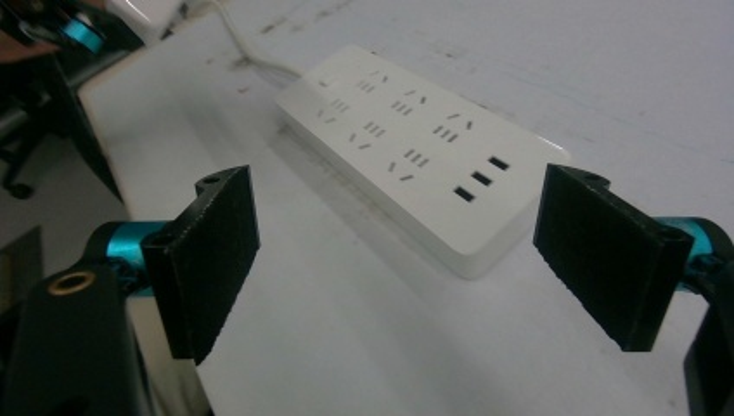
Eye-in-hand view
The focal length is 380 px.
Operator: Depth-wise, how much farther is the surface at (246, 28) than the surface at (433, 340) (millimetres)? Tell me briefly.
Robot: In this image, the surface at (246, 28) is behind the surface at (433, 340) by roughly 273mm.
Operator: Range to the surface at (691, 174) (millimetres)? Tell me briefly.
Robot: The surface at (691, 174) is at a depth of 210mm.
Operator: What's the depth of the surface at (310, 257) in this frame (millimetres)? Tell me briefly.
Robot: The camera is separated from the surface at (310, 257) by 248mm.
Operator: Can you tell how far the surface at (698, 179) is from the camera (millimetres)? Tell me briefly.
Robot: The surface at (698, 179) sits 208mm from the camera.
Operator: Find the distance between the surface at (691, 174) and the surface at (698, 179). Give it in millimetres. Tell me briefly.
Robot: The surface at (691, 174) and the surface at (698, 179) are 4mm apart.
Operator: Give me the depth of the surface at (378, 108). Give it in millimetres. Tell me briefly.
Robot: The surface at (378, 108) appears at a camera distance of 269mm.
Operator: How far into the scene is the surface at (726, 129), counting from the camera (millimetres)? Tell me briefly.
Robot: The depth of the surface at (726, 129) is 220mm.
